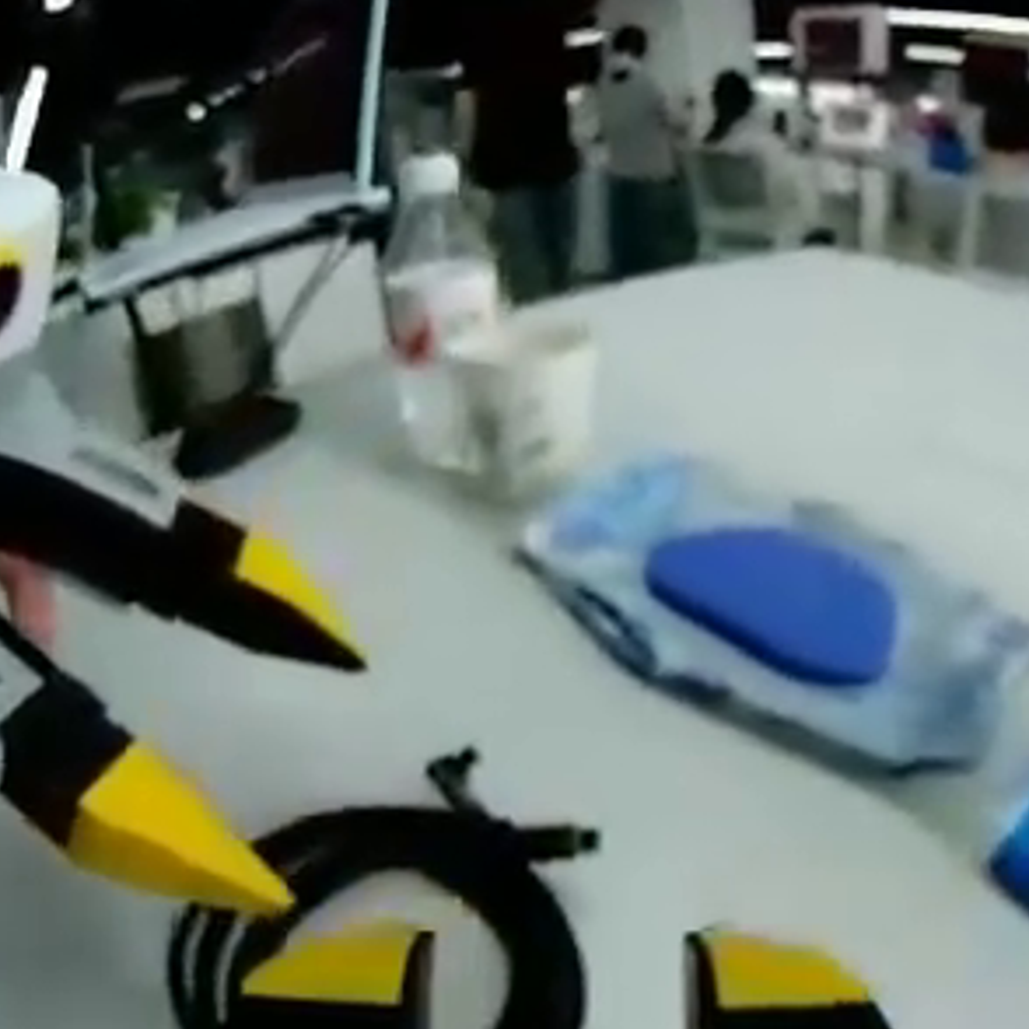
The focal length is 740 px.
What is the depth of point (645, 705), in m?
0.25
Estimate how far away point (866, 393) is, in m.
0.47
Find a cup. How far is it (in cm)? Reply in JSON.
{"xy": [523, 376], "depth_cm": 32.4}
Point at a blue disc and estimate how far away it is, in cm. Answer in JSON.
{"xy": [785, 596], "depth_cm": 27.7}
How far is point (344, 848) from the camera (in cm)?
20.2
